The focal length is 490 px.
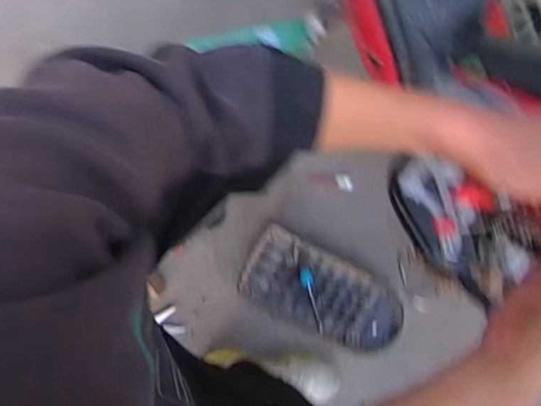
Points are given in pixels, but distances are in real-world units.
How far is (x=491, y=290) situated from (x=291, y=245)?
35.2 centimetres

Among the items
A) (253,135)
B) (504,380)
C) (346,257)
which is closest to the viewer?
(253,135)

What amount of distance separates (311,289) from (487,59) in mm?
521

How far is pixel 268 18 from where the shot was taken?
943mm

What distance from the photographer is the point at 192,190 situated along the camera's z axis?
1.716ft

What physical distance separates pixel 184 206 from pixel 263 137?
0.643 feet

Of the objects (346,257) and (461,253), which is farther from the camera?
(346,257)

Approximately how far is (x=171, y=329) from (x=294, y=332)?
247 millimetres

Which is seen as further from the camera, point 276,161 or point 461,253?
point 461,253

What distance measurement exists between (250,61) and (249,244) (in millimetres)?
660

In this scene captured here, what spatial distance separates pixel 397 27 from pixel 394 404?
0.47m

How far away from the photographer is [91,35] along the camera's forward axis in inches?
38.61

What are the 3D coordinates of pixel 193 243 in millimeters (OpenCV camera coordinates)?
(-154, 81, 962)

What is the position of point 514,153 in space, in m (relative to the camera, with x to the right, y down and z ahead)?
(0.182, -0.037, 0.377)

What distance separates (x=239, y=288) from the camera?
0.95 meters

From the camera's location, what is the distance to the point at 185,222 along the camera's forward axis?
55.8 centimetres

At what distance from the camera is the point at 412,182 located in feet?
2.26

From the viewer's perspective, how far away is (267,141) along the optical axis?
372 mm

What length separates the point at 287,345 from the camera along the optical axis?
3.148 ft

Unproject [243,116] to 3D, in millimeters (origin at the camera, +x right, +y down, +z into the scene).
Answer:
(-20, -63, 355)

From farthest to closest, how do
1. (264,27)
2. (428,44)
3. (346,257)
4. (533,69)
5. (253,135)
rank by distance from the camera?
(346,257)
(264,27)
(428,44)
(533,69)
(253,135)

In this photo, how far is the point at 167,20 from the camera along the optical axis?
3.235 feet
